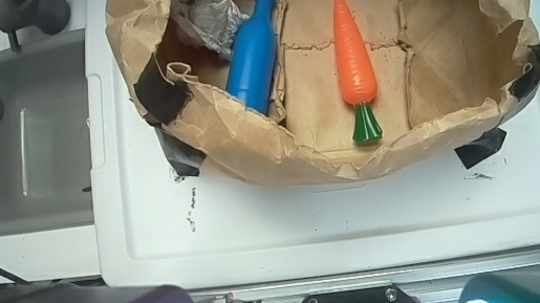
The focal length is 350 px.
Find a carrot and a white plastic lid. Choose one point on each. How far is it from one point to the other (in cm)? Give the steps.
Carrot: pixel (353, 64), depth ~ 27.9 cm
White plastic lid: pixel (344, 217), depth ~ 29.0 cm
Gap in the image plane ~ 12.5 cm
Depth gap = 29.0 - 27.9 = 1.1 cm
Total distance = sqrt(gap in the image plane**2 + depth gap**2) = sqrt(12.5**2 + 1.1**2) = 12.5 cm
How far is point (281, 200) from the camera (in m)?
0.29
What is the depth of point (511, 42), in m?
0.20
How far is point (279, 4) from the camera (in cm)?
29.6
